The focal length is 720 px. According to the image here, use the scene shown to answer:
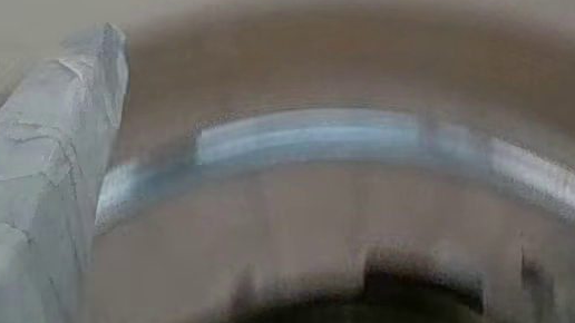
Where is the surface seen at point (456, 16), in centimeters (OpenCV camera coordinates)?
(5.1, -4.4, 20.9)

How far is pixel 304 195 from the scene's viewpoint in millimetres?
199

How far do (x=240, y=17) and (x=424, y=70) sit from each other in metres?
0.06

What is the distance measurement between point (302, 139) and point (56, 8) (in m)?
0.10

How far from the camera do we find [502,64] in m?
0.20

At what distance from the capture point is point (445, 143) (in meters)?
0.19

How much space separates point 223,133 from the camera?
199 mm

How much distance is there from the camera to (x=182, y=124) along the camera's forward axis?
0.20m

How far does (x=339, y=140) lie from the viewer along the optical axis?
0.639 feet

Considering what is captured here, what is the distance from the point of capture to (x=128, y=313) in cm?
20.0

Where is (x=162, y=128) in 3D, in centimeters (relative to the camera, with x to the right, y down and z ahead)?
(-3.5, -1.0, 20.5)

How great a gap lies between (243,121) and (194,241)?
1.35 inches

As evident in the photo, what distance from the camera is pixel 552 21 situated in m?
0.20

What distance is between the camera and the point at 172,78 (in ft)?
0.70

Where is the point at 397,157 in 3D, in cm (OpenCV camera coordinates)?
(3.0, -0.1, 19.3)
